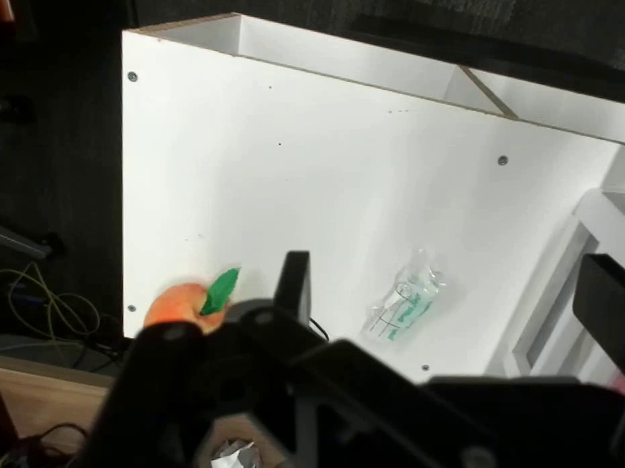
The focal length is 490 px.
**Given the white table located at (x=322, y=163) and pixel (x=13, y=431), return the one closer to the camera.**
white table located at (x=322, y=163)

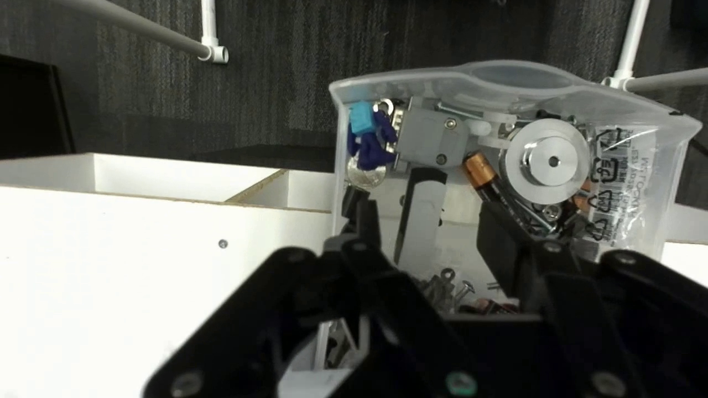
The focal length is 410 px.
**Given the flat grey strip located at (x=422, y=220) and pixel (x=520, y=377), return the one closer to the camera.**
pixel (x=520, y=377)

